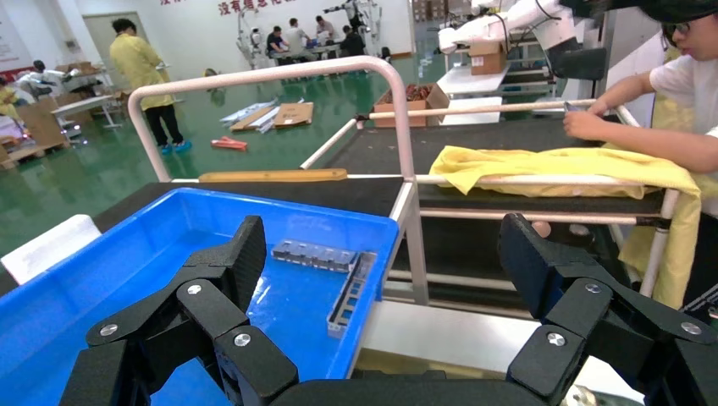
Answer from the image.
(1) Is pixel (x=317, y=33) or is pixel (x=488, y=74) the farther one from the camera? Answer in a sentence.
Solution: Pixel (x=317, y=33) is more distant.
(2) When you look at this picture and think about how far things are from the camera, which would you say is nearer, pixel (x=74, y=326) or pixel (x=583, y=294)? Answer in a sentence.
Solution: Pretty sure it's pixel (x=583, y=294).
(3) Need the farther of pixel (x=577, y=348) and pixel (x=225, y=265) from the camera. Answer in a sentence.
Solution: Pixel (x=225, y=265) is further.
(4) What's the camera depth reading for pixel (x=657, y=183)? Tell me briefly.
Solution: 84.3cm.
